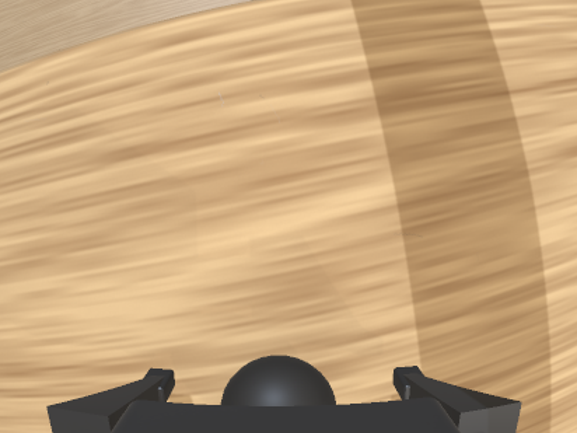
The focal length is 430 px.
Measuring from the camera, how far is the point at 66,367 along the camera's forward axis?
6.13 inches

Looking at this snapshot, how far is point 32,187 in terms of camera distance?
15.0 cm

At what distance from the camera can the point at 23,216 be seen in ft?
0.50

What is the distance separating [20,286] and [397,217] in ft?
0.50

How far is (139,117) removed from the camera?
0.493ft

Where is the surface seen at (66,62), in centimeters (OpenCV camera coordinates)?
(-8.8, -6.0, 14.8)

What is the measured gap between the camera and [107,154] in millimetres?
151

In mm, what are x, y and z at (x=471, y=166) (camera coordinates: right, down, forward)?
(71, -19, 156)

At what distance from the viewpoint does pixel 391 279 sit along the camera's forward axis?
0.16 meters

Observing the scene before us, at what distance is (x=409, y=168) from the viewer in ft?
0.51

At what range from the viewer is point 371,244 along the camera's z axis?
0.16m

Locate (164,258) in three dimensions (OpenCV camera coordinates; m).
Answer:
(-0.046, 0.016, 0.154)

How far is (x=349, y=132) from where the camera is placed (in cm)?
15.3
